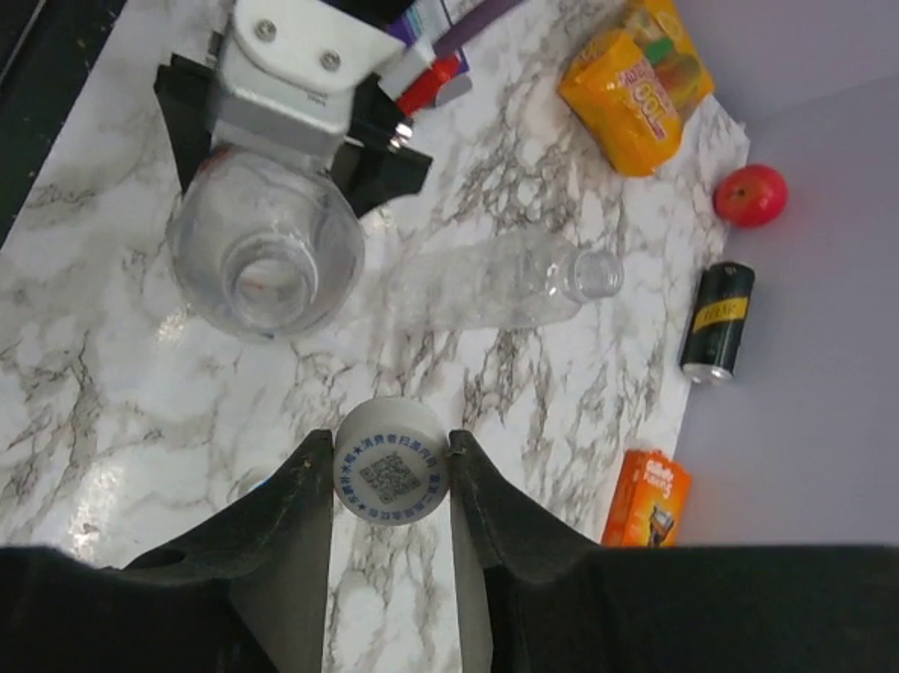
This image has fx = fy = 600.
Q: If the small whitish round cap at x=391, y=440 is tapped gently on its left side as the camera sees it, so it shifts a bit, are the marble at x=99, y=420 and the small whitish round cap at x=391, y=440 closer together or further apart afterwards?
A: further apart
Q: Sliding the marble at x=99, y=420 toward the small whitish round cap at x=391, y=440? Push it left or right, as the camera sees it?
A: right
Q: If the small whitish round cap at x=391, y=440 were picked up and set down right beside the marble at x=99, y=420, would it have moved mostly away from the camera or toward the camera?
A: away from the camera
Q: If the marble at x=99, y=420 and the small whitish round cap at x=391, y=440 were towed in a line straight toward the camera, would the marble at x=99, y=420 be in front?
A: no
